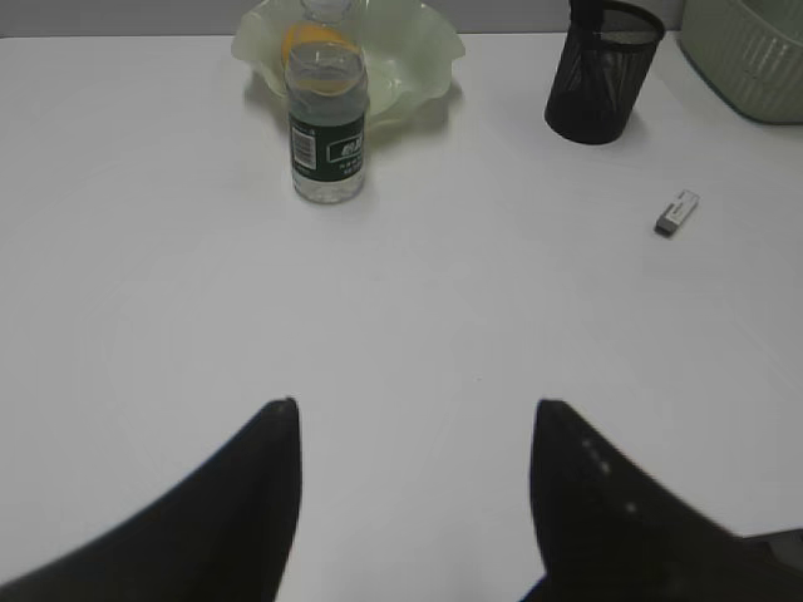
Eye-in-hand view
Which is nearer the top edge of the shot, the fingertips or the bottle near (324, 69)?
the bottle near (324, 69)

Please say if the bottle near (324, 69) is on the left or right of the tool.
left

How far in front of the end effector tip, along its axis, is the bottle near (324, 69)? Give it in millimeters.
352 millimeters

